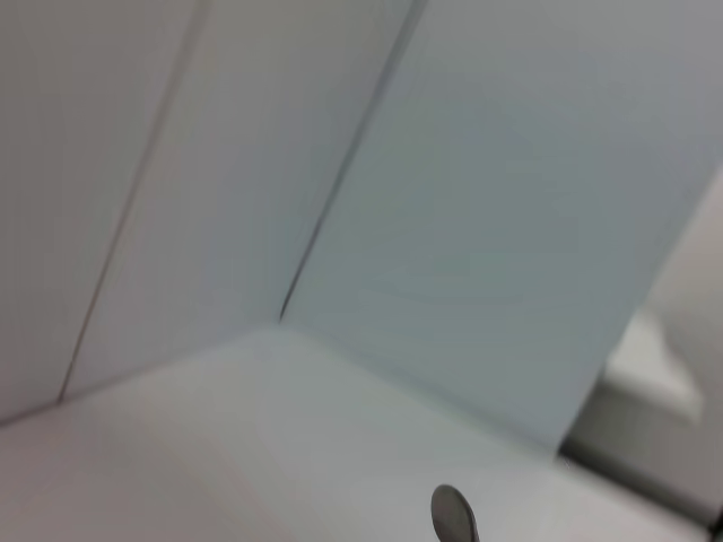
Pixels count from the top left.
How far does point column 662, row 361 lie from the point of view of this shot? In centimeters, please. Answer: Around 154.7 centimeters.
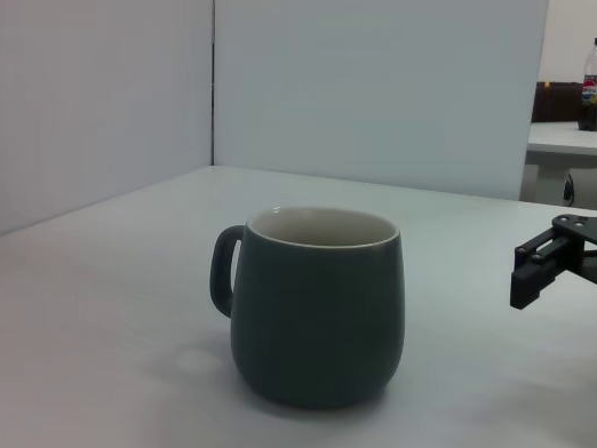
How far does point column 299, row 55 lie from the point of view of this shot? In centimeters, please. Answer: Around 83.4 centimeters.
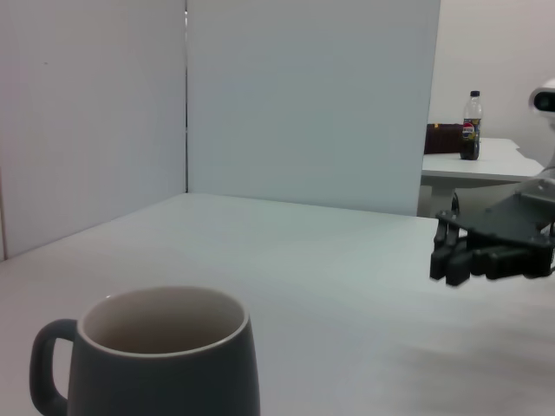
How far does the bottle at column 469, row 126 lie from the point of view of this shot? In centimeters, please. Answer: Around 175.9 centimeters.
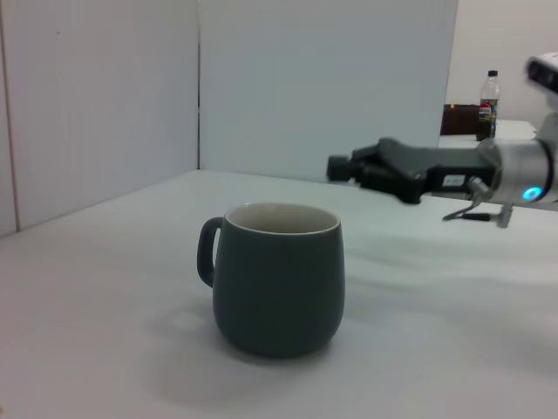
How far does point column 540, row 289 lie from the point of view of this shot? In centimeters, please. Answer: Around 48.6 centimeters.
